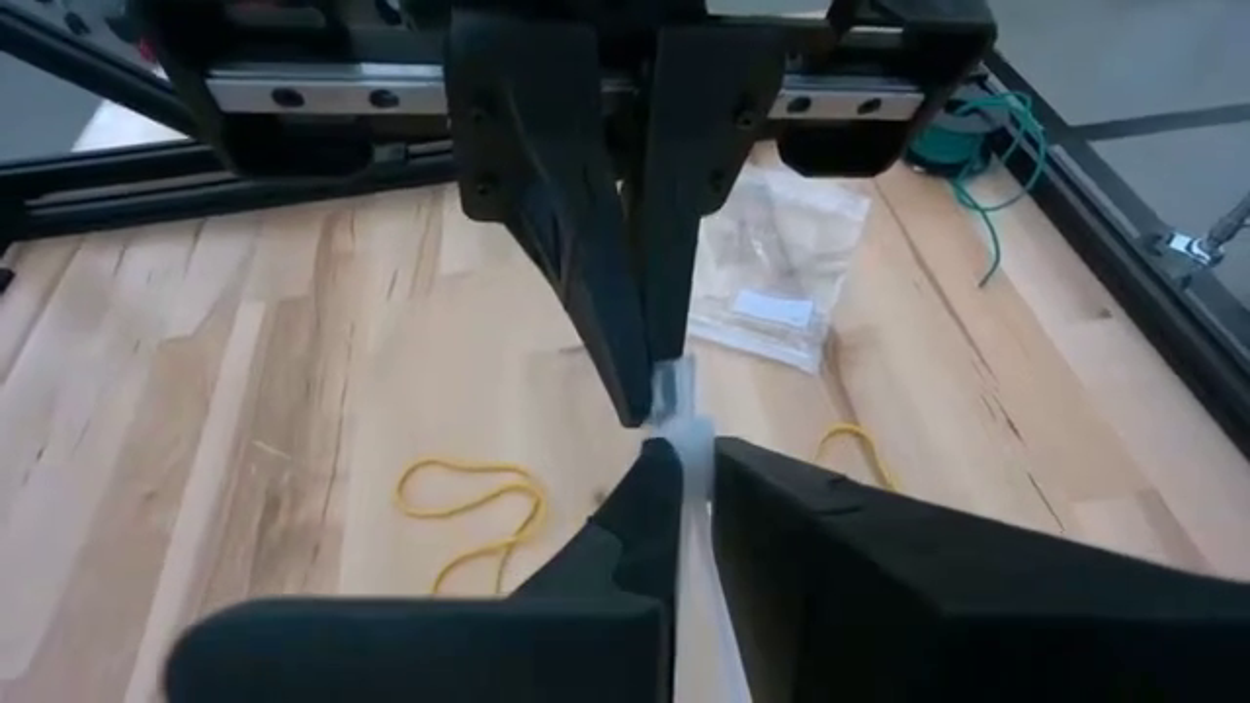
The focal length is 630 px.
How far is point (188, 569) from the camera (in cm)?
30.4
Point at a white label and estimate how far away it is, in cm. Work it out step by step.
Pixel: (770, 309)
Edges: (733, 303), (810, 314)
Size in pixels = √((810 - 733)² + (314 - 303)²) = 78 px
True size ≈ 4.6 cm
Depth = focal length × true size / size in pixels = 630 × 4.6 / 78 = 37.2 cm
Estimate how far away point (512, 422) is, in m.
0.345
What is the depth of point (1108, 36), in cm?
192.4
